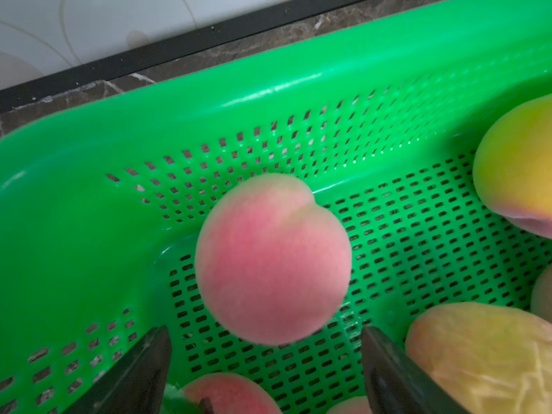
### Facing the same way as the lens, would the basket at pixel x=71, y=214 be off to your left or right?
left

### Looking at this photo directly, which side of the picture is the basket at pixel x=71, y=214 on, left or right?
left

